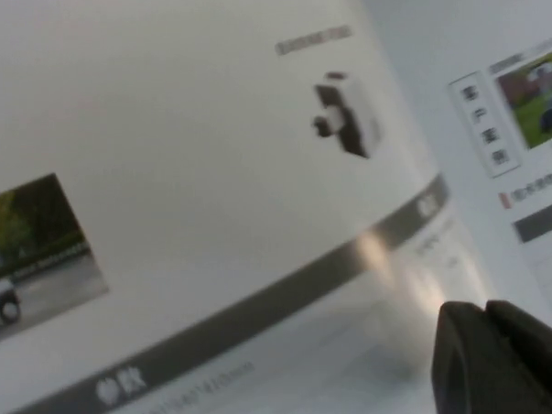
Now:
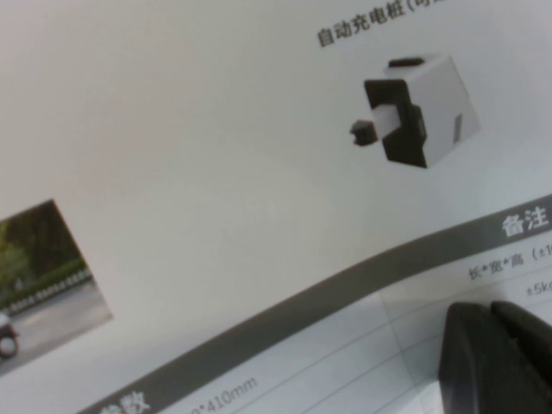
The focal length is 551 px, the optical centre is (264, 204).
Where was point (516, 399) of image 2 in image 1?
on the gripper
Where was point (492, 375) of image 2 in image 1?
on the gripper
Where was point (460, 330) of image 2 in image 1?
on the gripper
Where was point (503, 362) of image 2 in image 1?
on the gripper
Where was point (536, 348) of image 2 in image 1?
on the gripper
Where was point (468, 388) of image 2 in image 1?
on the gripper
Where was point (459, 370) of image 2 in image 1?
on the gripper
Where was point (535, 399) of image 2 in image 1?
on the gripper
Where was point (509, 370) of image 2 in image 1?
on the gripper
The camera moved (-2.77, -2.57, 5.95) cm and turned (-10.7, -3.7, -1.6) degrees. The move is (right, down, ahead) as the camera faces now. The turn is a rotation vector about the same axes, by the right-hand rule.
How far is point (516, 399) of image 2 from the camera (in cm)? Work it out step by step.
Match in image 1: it moves with the camera, so can't triangulate
Depth ≈ 7.8 cm
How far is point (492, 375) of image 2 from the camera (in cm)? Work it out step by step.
Match in image 1: it moves with the camera, so can't triangulate
Depth ≈ 8.3 cm
